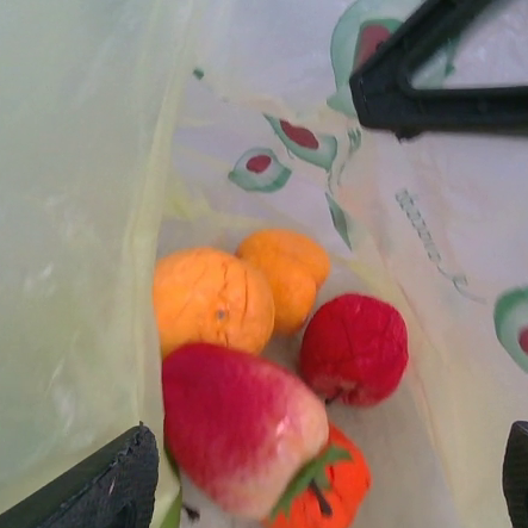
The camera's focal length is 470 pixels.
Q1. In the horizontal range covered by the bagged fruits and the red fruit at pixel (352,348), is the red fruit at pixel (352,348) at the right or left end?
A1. right

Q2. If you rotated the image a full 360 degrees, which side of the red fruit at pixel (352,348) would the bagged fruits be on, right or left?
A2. left

